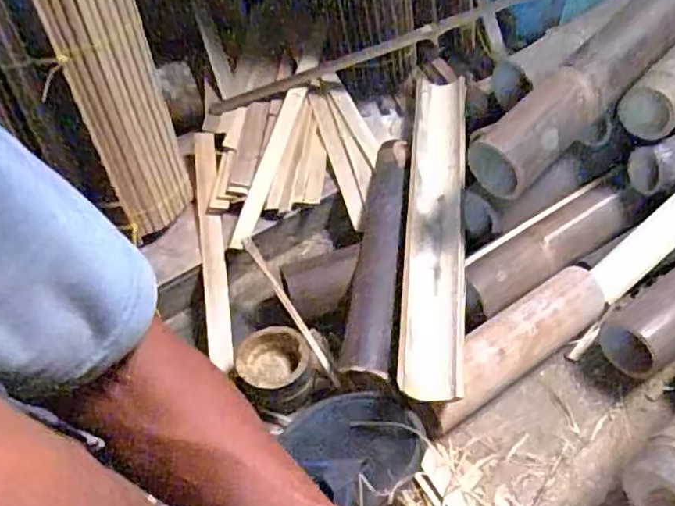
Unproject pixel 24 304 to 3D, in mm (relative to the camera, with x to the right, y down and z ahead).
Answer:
(-130, 22, 272)

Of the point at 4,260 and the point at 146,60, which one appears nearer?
the point at 4,260

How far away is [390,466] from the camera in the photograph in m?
0.590

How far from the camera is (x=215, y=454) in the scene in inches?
14.03

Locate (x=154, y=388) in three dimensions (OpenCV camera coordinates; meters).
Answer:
(-0.104, 0.078, 0.360)

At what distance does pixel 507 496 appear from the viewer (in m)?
0.608

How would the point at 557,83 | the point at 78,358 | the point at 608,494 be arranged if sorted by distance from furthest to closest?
the point at 557,83
the point at 608,494
the point at 78,358

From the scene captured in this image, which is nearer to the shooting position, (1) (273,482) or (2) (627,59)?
(1) (273,482)

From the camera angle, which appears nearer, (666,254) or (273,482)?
(273,482)

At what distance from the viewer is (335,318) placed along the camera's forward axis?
2.266 ft

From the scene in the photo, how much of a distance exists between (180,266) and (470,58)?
1.723ft

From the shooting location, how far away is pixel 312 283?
28.15 inches

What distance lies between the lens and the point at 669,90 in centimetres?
70.8

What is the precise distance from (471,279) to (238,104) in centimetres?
38.9

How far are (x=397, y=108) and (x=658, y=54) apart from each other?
334 mm

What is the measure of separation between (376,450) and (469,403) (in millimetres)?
106

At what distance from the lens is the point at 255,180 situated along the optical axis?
0.766 m

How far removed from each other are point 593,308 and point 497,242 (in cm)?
13.2

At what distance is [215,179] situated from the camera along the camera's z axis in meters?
0.783

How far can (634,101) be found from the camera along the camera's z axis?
72.0cm

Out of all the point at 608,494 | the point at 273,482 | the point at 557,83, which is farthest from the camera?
the point at 557,83

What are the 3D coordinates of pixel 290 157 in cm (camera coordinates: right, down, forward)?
(-5.7, -11.7, 79.5)

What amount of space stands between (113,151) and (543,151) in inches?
17.81
